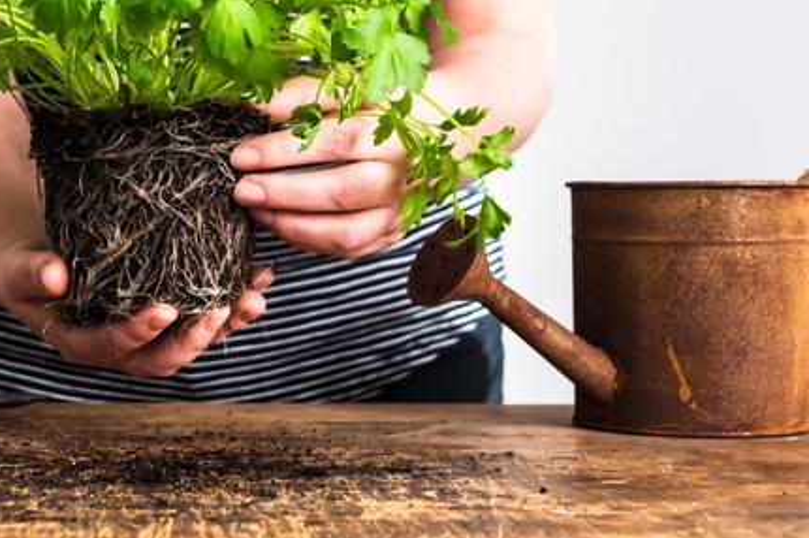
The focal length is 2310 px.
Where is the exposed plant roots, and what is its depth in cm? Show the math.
Location: (145, 207)
Edges: (95, 111), (202, 313)
Size in pixels = sqrt((202 - 95)^2 + (313 - 111)^2) = 229 px
True size: about 10.9 cm
Depth = focal length * true size / size in pixels = 2310 * 10.9 / 229 = 110.0 cm
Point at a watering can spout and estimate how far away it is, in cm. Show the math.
Location: (523, 318)
Edges: (422, 247), (619, 390)
Size in pixels = sqrt((619 - 422)^2 + (390 - 247)^2) = 243 px
True size: about 12.8 cm
Depth = focal length * true size / size in pixels = 2310 * 12.8 / 243 = 121.7 cm
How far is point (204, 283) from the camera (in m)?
1.104
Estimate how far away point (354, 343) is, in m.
1.494
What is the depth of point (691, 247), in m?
1.181
